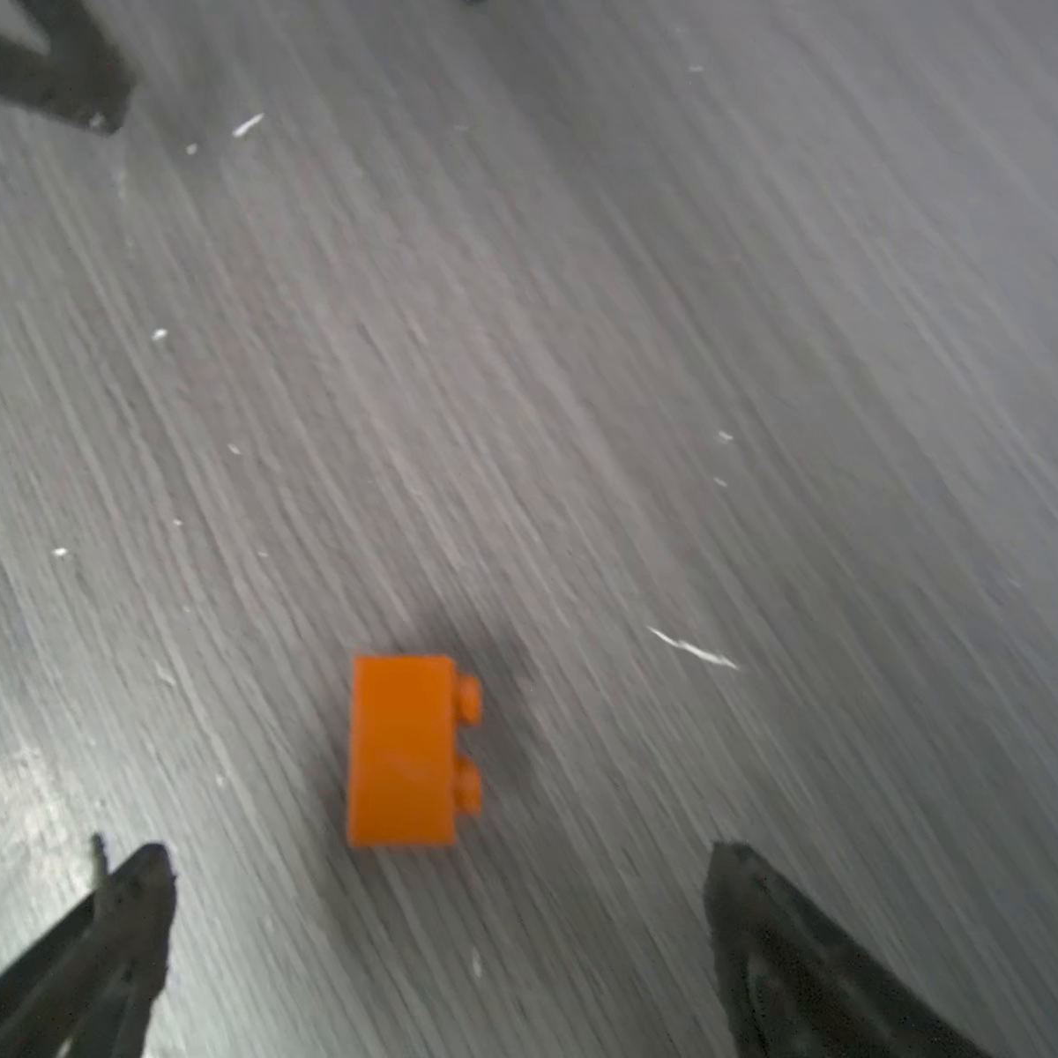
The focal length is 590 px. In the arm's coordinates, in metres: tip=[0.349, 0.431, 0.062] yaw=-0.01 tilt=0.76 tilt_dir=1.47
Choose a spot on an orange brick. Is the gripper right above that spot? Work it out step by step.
Orange brick: at (402, 750)
Going straight down, the gripper lands at: (453, 828)
Error right in the picture ≈ -0.011 m
Error up in the picture ≈ 0.017 m
Picture right, in the arm's axes = (cos(yaw), sin(yaw)) = (cos(-0.01), sin(-0.01)) = (1.000, -0.010)
Picture up, in the arm's axes = (-sin(yaw), cos(yaw)) = (0.010, 1.000)
Move = error right × picture right + error up × picture up = -0.011 × (1.000, -0.010) + 0.017 × (0.010, 1.000) = (-0.011, 0.017) m
Goal = tip + move = (0.349, 0.431) + (-0.011, 0.017) = (0.338, 0.448) m
Length of the move = √((-0.011)² + 0.017²) = 0.02025 m
Lined up (within 0.02 m)? 0.02025 ≥ 0.02, so no
